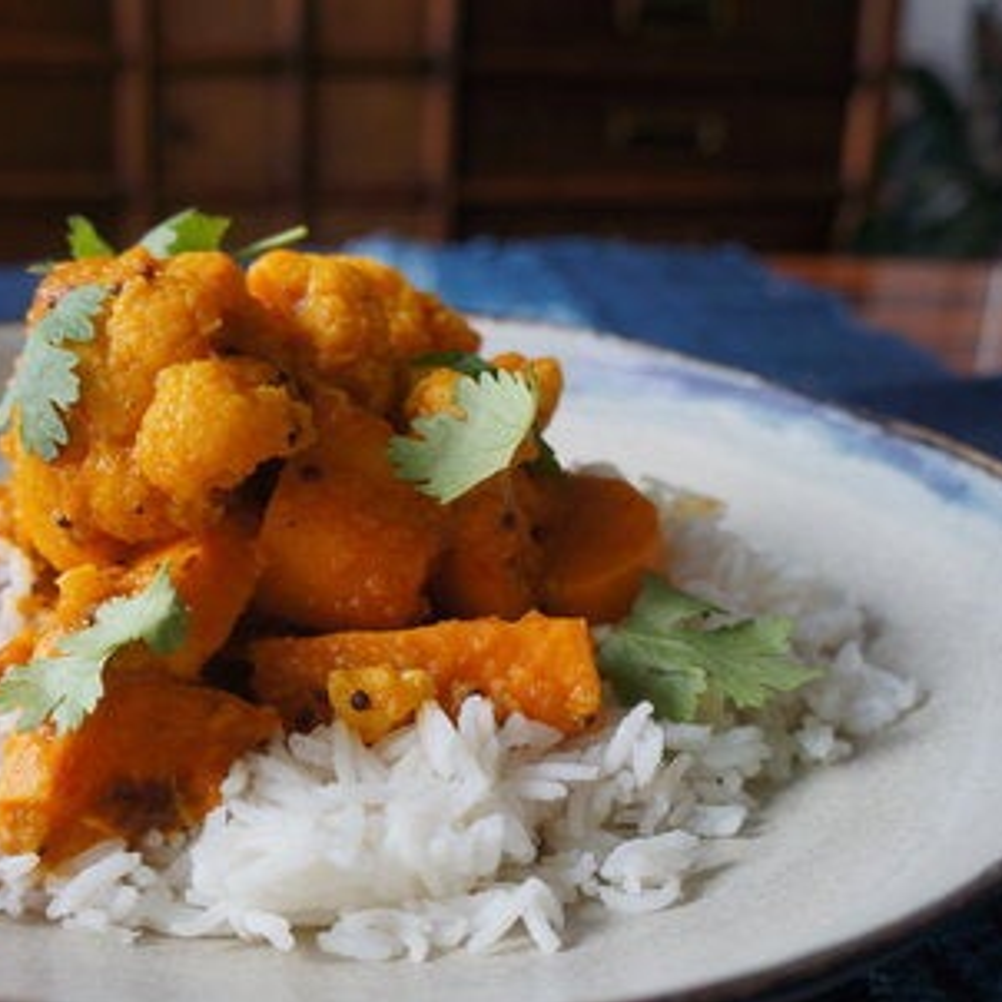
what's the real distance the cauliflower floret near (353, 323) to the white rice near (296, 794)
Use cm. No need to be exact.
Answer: 7 cm.
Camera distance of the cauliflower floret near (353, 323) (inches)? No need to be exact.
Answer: 14 in.
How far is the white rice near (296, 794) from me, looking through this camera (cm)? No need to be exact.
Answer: 35 cm.
